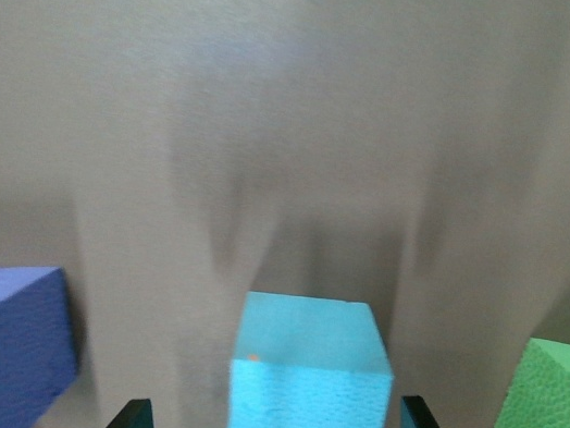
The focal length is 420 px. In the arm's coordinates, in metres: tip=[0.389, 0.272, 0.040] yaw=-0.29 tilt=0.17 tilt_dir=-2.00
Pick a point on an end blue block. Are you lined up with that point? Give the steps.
End blue block: pixel (307, 380)
Spot straight below the gripper: (277, 403)
Error right in the picture: about 0.012 m
Error up in the picture: about 0.022 m
Picture right, in the arm's axes = (cos(yaw), sin(yaw)) = (cos(-0.29), sin(-0.29)) = (0.958, -0.286)
Picture up, in the arm's axes = (-sin(yaw), cos(yaw)) = (0.286, 0.958)
Move = error right * picture right + error up * picture up = 0.012 * (0.958, -0.286) + 0.022 * (0.286, 0.958) = (0.018, 0.018) m
Target = tip + move = (0.389, 0.272) + (0.018, 0.018) = (0.407, 0.290) m
Length of the move = sqrt(0.018^2 + 0.018^2) = 0.025 m
Lined up (within 0.02 m)? 0.025 >= 0.02, so no
